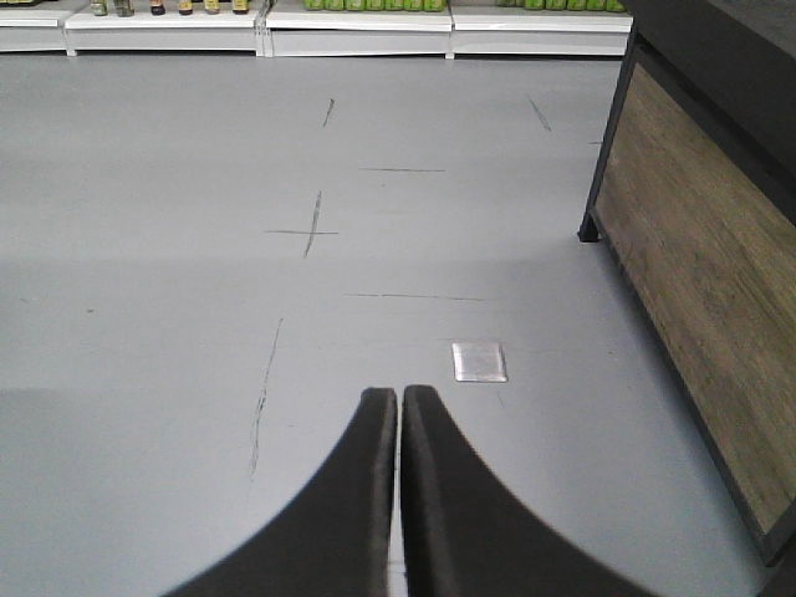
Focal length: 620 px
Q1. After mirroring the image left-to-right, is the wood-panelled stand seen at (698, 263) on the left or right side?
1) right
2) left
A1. 2) left

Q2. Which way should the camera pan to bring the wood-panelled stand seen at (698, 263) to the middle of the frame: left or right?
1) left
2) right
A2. 2) right

